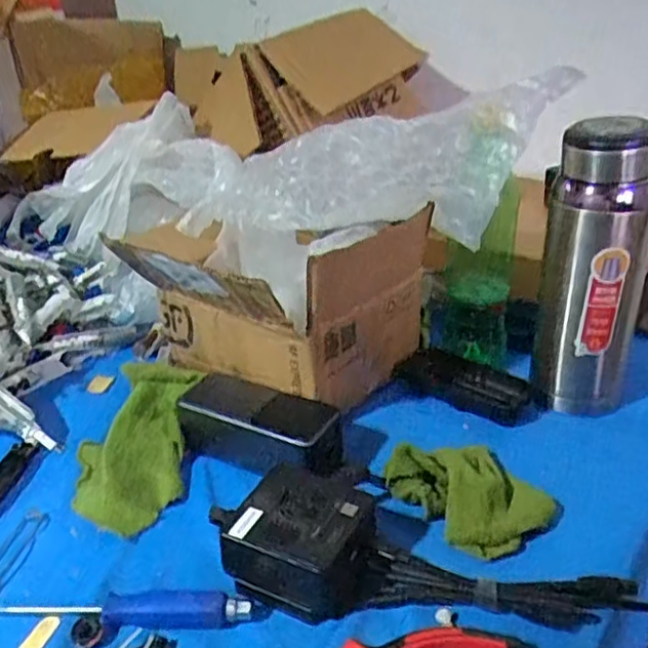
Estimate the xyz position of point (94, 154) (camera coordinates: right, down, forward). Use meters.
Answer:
(-0.266, -0.197, 0.775)

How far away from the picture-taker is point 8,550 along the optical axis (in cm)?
46.8

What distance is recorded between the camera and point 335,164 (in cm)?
57.8

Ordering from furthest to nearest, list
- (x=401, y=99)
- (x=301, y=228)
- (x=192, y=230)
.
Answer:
(x=401, y=99) > (x=192, y=230) > (x=301, y=228)

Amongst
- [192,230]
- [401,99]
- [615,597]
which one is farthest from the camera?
[401,99]

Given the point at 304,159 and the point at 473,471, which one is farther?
the point at 304,159

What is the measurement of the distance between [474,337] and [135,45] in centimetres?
80.2

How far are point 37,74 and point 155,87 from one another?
0.635 ft

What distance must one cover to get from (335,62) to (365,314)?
64.1 cm

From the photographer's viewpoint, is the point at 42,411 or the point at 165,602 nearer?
the point at 165,602

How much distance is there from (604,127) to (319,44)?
0.668 meters

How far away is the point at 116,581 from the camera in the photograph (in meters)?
0.424

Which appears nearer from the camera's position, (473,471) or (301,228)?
(473,471)

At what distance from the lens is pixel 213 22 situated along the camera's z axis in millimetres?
1283

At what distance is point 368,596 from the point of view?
40.7cm

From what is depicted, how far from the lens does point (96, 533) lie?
1.549 ft

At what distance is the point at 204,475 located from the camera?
52.6 cm

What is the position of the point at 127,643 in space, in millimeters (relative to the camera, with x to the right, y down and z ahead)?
(-116, 189, 395)

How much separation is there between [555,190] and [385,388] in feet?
0.724

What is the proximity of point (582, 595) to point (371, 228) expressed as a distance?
1.006 ft

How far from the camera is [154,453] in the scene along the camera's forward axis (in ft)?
1.754

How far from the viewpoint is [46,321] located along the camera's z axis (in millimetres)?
696

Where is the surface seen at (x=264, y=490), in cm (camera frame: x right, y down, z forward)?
(-3.9, 10.7, 43.1)
